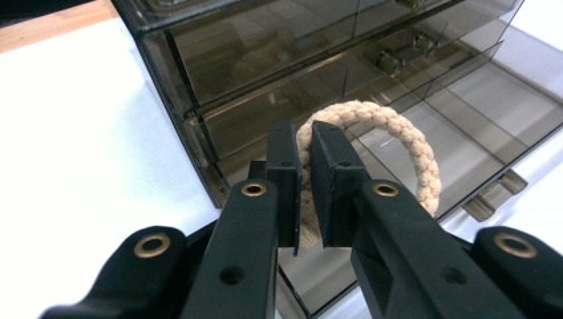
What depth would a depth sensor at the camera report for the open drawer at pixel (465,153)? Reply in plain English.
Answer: The open drawer at pixel (465,153) sits 0.172 m from the camera.
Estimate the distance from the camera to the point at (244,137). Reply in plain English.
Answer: The scene depth at the point at (244,137) is 0.128 m.
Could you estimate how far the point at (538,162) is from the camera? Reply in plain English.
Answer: Measured from the camera, the point at (538,162) is 0.168 m away.
